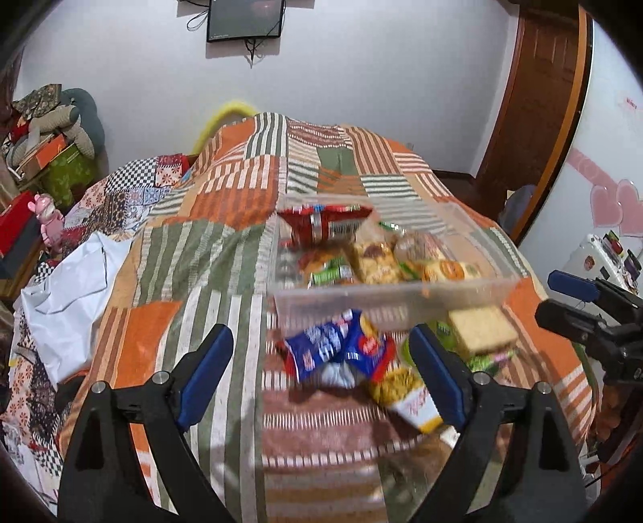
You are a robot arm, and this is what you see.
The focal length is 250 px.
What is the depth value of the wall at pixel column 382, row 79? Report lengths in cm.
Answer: Depth: 125.9 cm.
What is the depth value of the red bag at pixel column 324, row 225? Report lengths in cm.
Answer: Depth: 24.2 cm.
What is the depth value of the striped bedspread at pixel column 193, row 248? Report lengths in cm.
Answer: Depth: 28.3 cm.
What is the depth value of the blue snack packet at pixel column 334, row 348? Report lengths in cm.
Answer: Depth: 16.3 cm.
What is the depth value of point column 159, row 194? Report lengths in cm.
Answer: Depth: 72.0 cm.
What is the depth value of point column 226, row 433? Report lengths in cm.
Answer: Depth: 14.9 cm.
